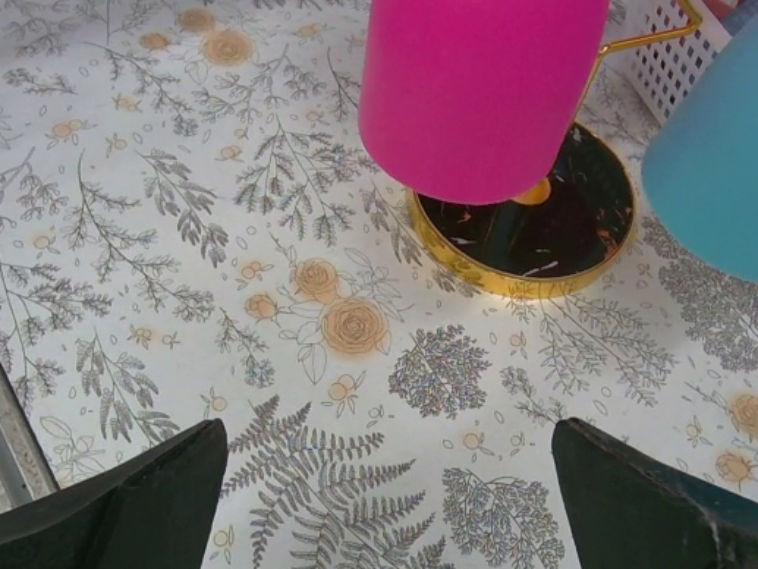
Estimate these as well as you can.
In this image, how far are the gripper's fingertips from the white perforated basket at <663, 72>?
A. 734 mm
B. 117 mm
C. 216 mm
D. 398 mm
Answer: D.
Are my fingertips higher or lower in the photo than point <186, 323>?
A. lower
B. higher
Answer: A.
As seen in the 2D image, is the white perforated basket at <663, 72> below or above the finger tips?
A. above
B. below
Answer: A.
